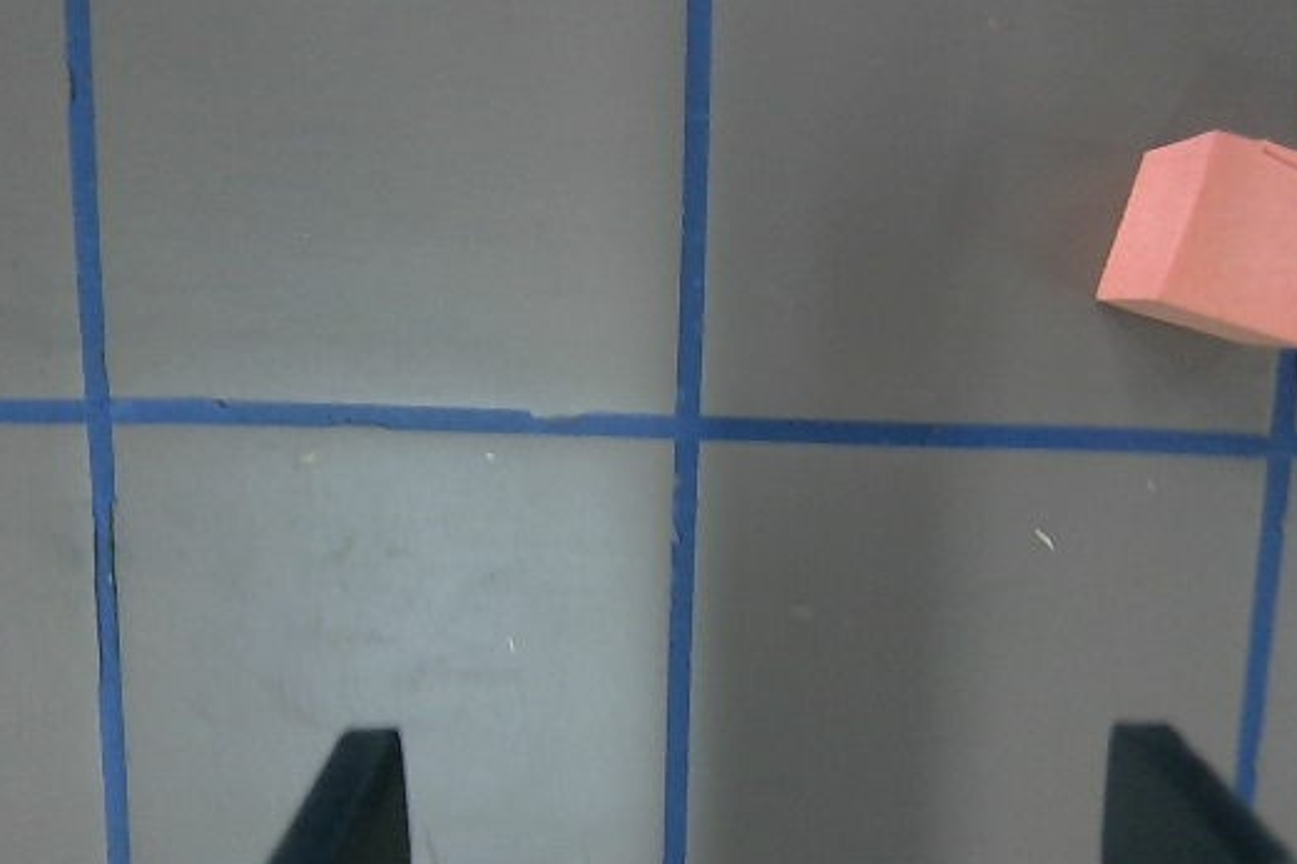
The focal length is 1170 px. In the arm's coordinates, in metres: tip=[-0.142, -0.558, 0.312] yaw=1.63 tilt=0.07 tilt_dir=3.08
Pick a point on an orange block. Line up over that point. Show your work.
Orange block: at (1238, 237)
Going straight down, the gripper lands at: (710, 460)
Error right in the image ≈ 0.183 m
Error up in the image ≈ 0.081 m
Image right, in the arm's axes = (cos(yaw), sin(yaw)) = (cos(1.63), sin(1.63)) = (-0.059, 0.998)
Image up, in the arm's axes = (-sin(yaw), cos(yaw)) = (-0.998, -0.059)
Move = error right × image right + error up × image up = 0.183 × (-0.059, 0.998) + 0.081 × (-0.998, -0.059) = (-0.092, 0.178) m
New position = tip + move = (-0.142, -0.558) + (-0.092, 0.178) = (-0.234, -0.380) m
Distance to move = √((-0.092)² + 0.178²) = 0.200 m
Lined up before the move (within 0.02 m)? 0.200 ≥ 0.02, so no
